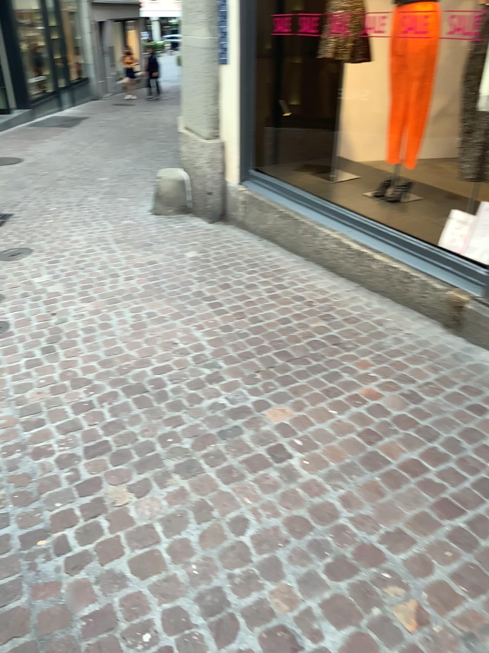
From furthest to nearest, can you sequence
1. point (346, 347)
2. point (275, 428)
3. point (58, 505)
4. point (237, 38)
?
point (237, 38), point (346, 347), point (275, 428), point (58, 505)

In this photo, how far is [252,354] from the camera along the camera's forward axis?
2846mm

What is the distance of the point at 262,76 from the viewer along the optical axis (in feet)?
14.5

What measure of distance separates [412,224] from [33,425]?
2519 millimetres

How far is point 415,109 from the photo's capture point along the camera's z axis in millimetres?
3549

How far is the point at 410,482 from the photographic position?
1964 millimetres

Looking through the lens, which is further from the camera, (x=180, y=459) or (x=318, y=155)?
(x=318, y=155)

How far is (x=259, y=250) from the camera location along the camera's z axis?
14.0 ft

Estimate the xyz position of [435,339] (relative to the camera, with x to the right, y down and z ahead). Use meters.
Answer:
(1.02, 0.11, 2.88)

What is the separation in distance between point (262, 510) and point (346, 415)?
0.65 meters

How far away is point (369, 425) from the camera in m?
2.27

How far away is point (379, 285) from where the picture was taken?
338cm

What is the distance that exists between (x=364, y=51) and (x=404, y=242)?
158 centimetres

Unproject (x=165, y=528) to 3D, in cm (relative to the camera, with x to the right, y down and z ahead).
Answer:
(-26, 70, 183)

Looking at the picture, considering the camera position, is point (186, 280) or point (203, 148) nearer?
point (186, 280)

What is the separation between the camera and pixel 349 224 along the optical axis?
12.1 ft

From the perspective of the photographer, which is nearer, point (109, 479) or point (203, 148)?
point (109, 479)

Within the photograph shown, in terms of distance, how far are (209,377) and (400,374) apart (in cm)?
92

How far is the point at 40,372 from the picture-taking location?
9.11 ft

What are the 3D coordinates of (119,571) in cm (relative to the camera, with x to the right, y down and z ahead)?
(-38, 78, 168)

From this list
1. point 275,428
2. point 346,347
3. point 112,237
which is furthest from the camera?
point 112,237

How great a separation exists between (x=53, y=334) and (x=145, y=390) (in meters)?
0.89

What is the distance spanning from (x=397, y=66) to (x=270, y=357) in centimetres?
215
